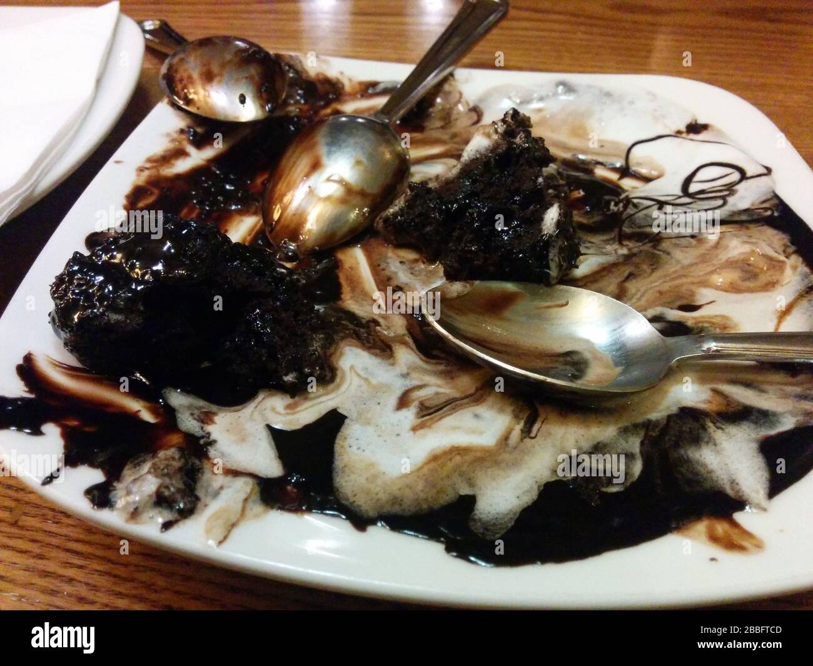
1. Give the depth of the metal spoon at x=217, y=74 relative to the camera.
about 27.0 centimetres
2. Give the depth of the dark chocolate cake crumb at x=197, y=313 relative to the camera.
about 20.2 centimetres
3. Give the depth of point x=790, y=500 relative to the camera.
about 18.0 centimetres
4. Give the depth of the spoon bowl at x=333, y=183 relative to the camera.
about 24.7 centimetres
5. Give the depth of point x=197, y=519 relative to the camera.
about 17.4 centimetres
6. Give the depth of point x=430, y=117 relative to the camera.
about 28.0 centimetres
